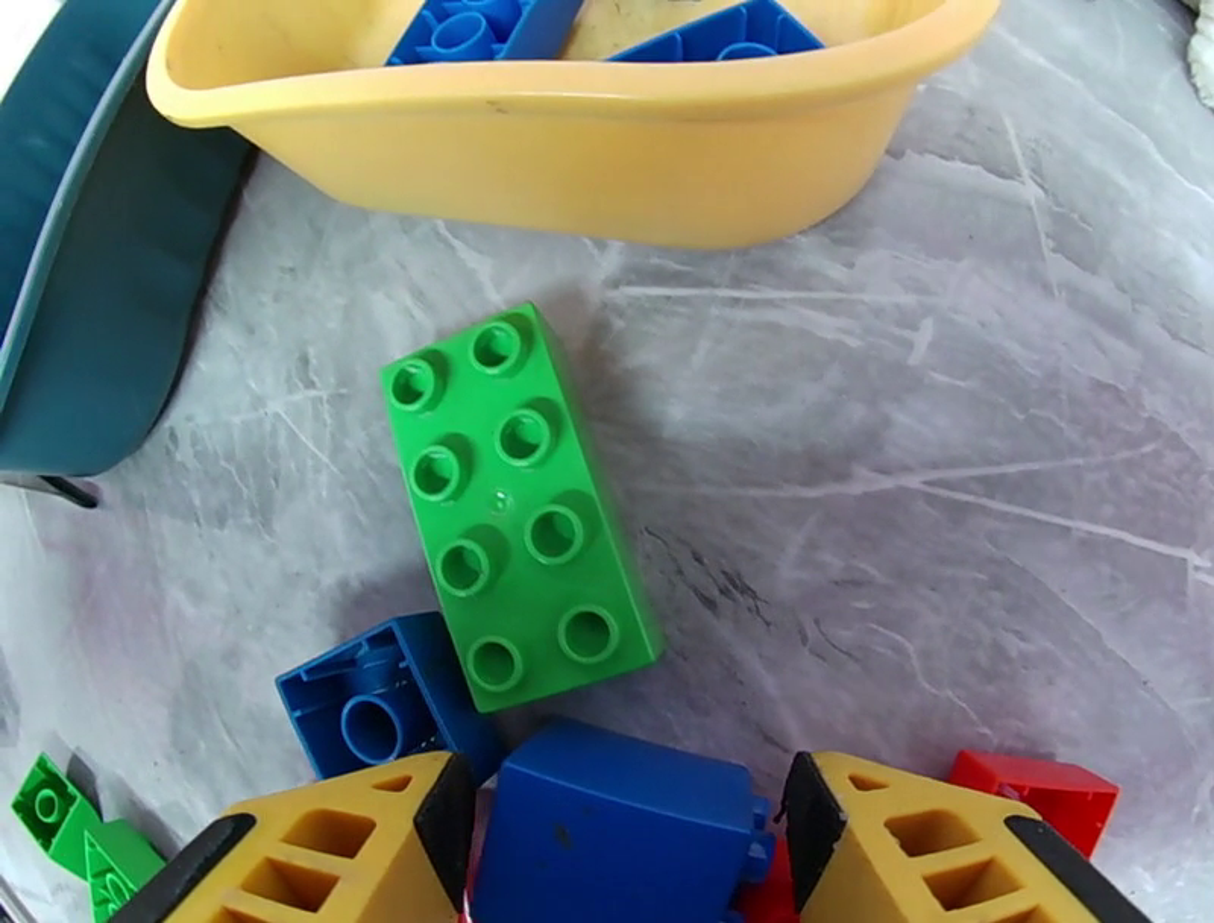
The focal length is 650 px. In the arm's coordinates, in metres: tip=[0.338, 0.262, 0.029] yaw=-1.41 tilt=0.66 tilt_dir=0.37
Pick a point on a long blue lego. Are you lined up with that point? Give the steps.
Long blue lego: at (613, 828)
Spot straight below the gripper: (636, 784)
Offset right in the picture ~ -0.001 m
Offset up in the picture ~ -0.003 m
Picture right, in the arm's axes = (cos(yaw), sin(yaw)) = (cos(-1.41), sin(-1.41)) = (0.160, -0.987)
Picture up, in the arm's axes = (-sin(yaw), cos(yaw)) = (0.987, 0.160)
Move = offset right * picture right + offset up * picture up = -0.001 * (0.160, -0.987) + (-0.003) * (0.987, 0.160) = (-0.003, 0.001) m
Goal = tip + move = (0.338, 0.262) + (-0.003, 0.001) = (0.335, 0.263) m
Distance to move = sqrt((-0.003)**2 + 0.001**2) = 0.003 m
Lined up (within 0.02 m)? 0.003 < 0.02, so yes
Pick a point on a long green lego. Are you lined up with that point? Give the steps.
Long green lego: at (540, 594)
Spot straight below the gripper: (636, 784)
Offset right in the picture ~ -0.015 m
Offset up in the picture ~ 0.030 m
Picture right, in the arm's axes = (cos(yaw), sin(yaw)) = (cos(-1.41), sin(-1.41)) = (0.160, -0.987)
Picture up, in the arm's axes = (-sin(yaw), cos(yaw)) = (0.987, 0.160)
Move = offset right * picture right + offset up * picture up = -0.015 * (0.160, -0.987) + 0.030 * (0.987, 0.160) = (0.027, 0.020) m
Goal = tip + move = (0.338, 0.262) + (0.027, 0.020) = (0.365, 0.282) m
Distance to move = sqrt(0.027**2 + 0.020**2) = 0.034 m
Lined up (within 0.02 m)? 0.034 >= 0.02, so no
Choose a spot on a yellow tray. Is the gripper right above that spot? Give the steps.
Yellow tray: at (723, 152)
Spot straight below the gripper: (636, 784)
Offset right in the picture ~ 0.016 m
Offset up in the picture ~ 0.087 m
Picture right, in the arm's axes = (cos(yaw), sin(yaw)) = (cos(-1.41), sin(-1.41)) = (0.160, -0.987)
Picture up, in the arm's axes = (-sin(yaw), cos(yaw)) = (0.987, 0.160)
Move = offset right * picture right + offset up * picture up = 0.016 * (0.160, -0.987) + 0.087 * (0.987, 0.160) = (0.088, -0.002) m
Goal = tip + move = (0.338, 0.262) + (0.088, -0.002) = (0.426, 0.260) m
Distance to move = sqrt(0.088**2 + (-0.002)**2) = 0.088 m
Lined up (within 0.02 m)? 0.088 >= 0.02, so no
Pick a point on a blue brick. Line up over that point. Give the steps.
Blue brick: at (748, 31)
Spot straight below the gripper: (636, 784)
Offset right in the picture ~ 0.025 m
Offset up in the picture ~ 0.136 m
Picture right, in the arm's axes = (cos(yaw), sin(yaw)) = (cos(-1.41), sin(-1.41)) = (0.160, -0.987)
Picture up, in the arm's axes = (-sin(yaw), cos(yaw)) = (0.987, 0.160)
Move = offset right * picture right + offset up * picture up = 0.025 * (0.160, -0.987) + 0.136 * (0.987, 0.160) = (0.138, -0.003) m
Goal = tip + move = (0.338, 0.262) + (0.138, -0.003) = (0.476, 0.259) m
Distance to move = sqrt(0.138**2 + (-0.003)**2) = 0.138 m
Lined up already (within 0.02 m)? 0.138 >= 0.02, so no
